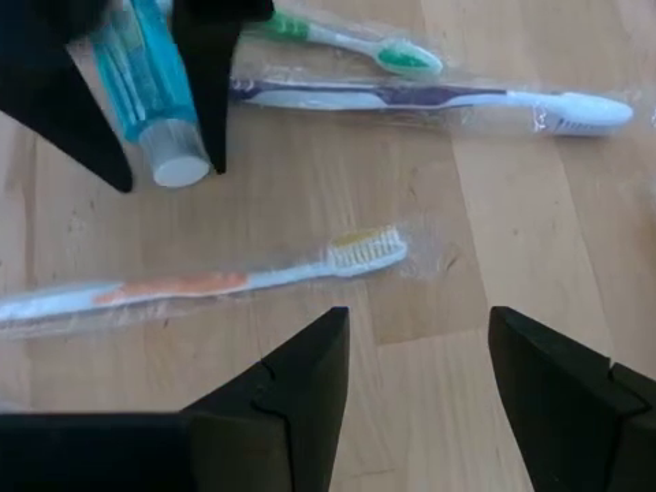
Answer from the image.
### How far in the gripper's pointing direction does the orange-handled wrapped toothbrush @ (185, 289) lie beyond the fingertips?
roughly 2.6 inches

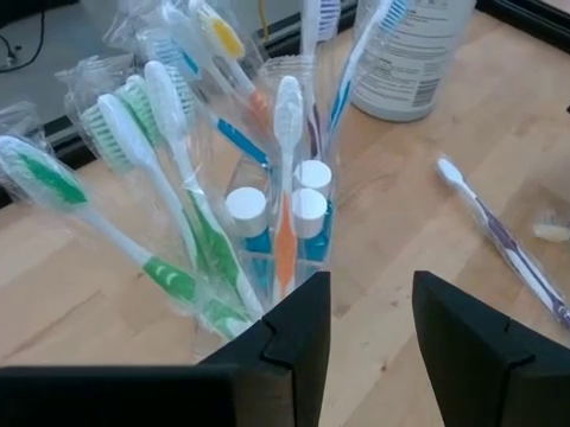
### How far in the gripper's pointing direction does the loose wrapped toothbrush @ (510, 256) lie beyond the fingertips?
roughly 7.7 inches

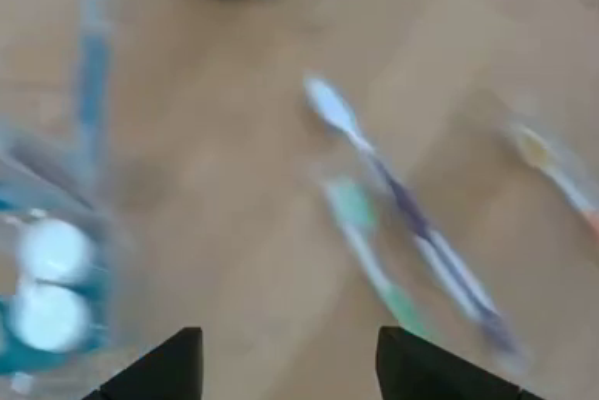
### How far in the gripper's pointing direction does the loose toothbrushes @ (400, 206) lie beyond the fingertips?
roughly 6.8 inches

